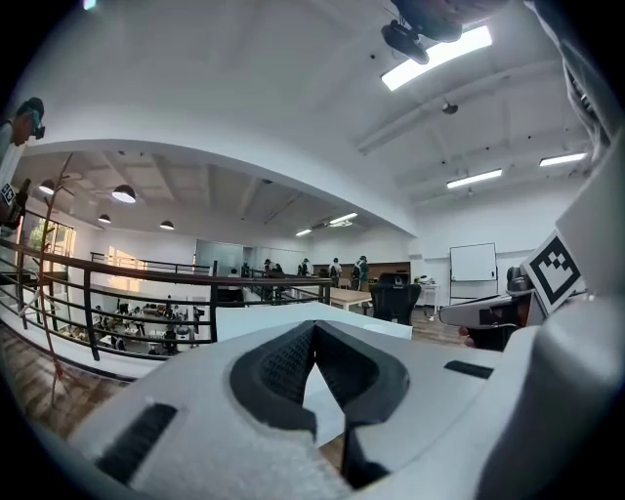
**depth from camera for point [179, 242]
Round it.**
Close to 15 feet.

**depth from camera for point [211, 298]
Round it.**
Close to 4 feet.

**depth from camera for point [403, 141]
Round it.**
Close to 7 feet.

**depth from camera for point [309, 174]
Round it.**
Close to 6 feet.

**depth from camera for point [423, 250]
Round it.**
Close to 13 feet.

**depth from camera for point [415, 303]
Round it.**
Close to 4 feet.

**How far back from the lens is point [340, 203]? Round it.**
About 7 feet.

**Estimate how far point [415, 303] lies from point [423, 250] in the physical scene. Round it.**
Looks like 11 feet.

